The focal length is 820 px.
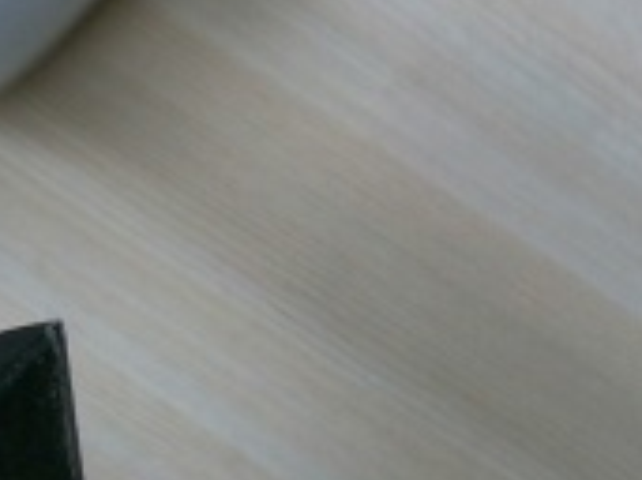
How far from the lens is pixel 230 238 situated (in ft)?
0.678

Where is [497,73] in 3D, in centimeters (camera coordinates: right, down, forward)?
(4.5, -4.2, 20.4)

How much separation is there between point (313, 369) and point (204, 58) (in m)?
0.083

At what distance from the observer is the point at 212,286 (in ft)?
0.674

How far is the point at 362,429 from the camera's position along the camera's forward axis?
0.647ft

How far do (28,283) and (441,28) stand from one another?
0.121m

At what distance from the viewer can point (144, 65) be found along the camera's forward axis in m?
0.215

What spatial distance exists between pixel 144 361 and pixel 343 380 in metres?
0.049

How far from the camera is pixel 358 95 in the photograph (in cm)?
20.7

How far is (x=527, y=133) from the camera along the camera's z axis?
0.201 meters

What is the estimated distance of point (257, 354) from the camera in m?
0.202

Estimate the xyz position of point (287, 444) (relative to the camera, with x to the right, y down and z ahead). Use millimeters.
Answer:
(-8, 50, 199)

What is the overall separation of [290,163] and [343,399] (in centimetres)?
6.0

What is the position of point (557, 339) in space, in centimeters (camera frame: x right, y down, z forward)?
(5.8, 2.4, 19.4)

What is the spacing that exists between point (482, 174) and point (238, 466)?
9.4 centimetres

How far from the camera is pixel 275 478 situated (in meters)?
0.198

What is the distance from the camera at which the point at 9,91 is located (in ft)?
0.715
